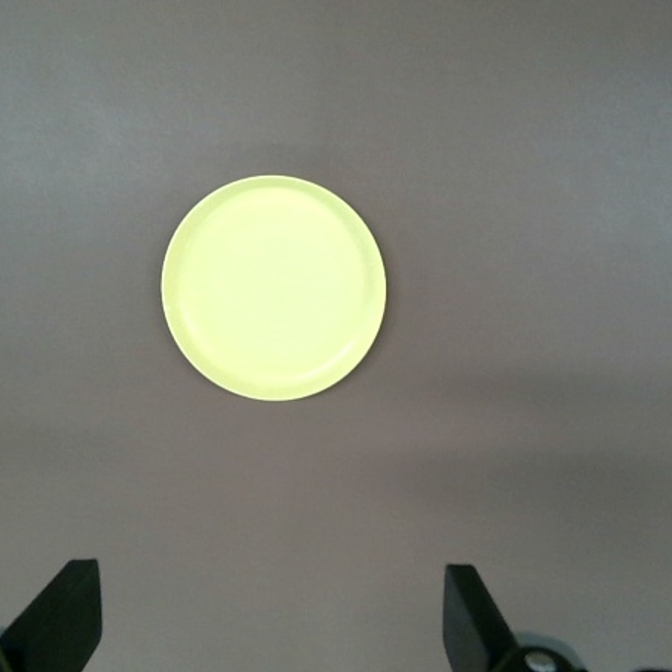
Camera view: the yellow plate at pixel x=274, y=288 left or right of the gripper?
left
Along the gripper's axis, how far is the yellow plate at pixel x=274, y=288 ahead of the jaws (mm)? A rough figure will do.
347
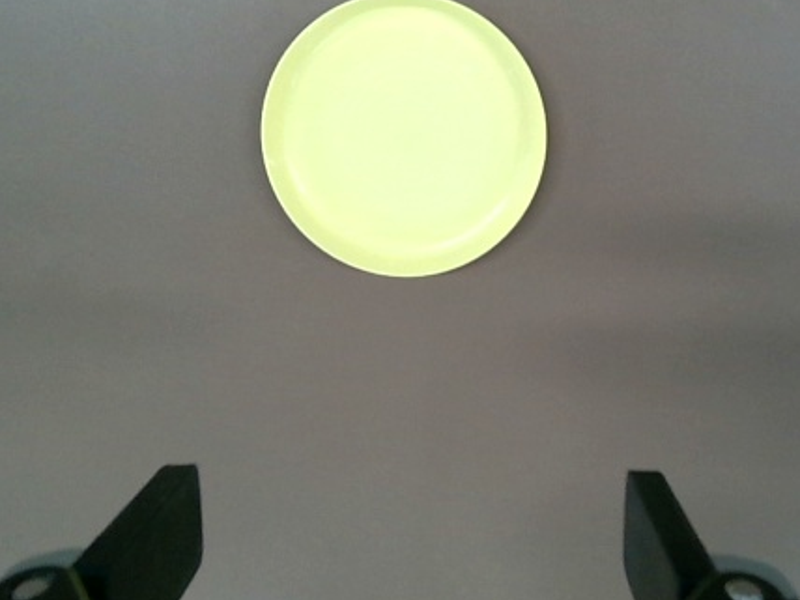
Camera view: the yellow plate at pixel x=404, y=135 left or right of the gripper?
left
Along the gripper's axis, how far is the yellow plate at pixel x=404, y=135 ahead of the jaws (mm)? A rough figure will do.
333
